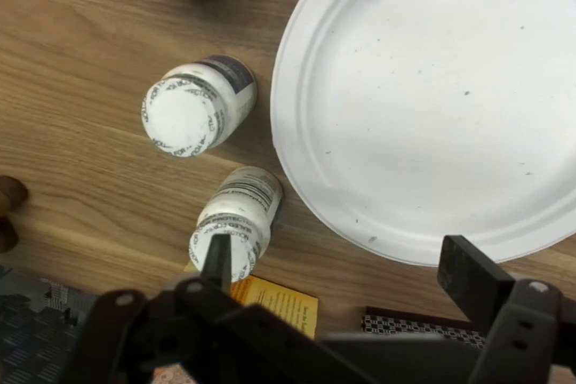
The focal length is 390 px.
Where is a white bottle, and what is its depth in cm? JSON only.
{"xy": [241, 209], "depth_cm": 22.8}
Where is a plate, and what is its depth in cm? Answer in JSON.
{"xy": [438, 92], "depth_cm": 24.0}
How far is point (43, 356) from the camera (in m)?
0.50
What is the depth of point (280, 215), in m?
0.30
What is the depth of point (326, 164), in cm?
26.3
